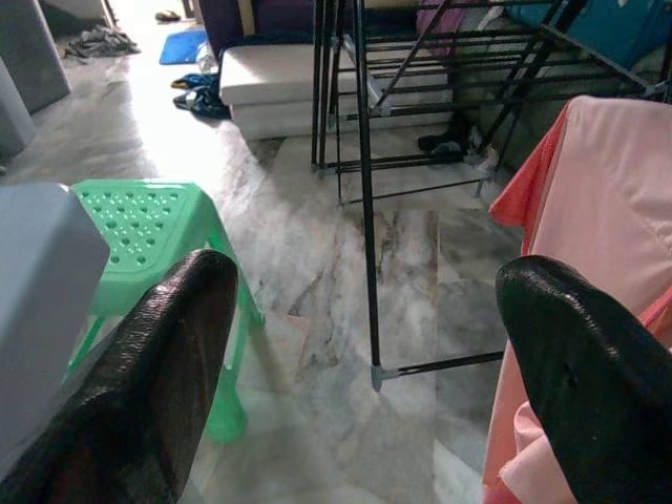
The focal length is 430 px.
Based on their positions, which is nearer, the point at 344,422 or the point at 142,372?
the point at 142,372

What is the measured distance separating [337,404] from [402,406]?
131mm

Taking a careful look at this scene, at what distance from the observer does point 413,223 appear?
1257mm

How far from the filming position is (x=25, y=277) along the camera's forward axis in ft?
0.533

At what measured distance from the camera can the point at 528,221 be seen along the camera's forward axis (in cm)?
42.9

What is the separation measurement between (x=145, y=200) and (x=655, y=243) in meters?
0.656

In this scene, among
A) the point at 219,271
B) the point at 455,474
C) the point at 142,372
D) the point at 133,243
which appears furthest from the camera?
the point at 455,474

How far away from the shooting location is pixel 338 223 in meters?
1.249

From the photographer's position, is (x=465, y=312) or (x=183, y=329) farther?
(x=465, y=312)

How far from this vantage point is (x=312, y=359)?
0.931m

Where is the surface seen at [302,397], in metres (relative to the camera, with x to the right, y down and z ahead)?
(-0.077, 0.301, 0.872)

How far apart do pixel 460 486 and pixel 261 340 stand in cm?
49.3

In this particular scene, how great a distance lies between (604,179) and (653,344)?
12.36 inches

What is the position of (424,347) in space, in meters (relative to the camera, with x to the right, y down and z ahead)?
(0.189, 0.218, 0.962)

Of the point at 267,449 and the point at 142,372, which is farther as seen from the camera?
the point at 267,449

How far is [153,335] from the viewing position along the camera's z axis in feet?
0.213

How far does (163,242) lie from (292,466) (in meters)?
0.471

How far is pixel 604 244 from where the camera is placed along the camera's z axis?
326 mm

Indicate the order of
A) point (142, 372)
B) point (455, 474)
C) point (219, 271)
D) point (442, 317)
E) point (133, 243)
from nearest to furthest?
1. point (142, 372)
2. point (219, 271)
3. point (133, 243)
4. point (455, 474)
5. point (442, 317)

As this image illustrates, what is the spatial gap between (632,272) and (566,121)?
14.3cm

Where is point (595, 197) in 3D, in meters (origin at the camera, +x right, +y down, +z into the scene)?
(0.201, -0.041, 0.336)

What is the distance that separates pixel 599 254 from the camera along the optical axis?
329 mm

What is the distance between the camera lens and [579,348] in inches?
2.76
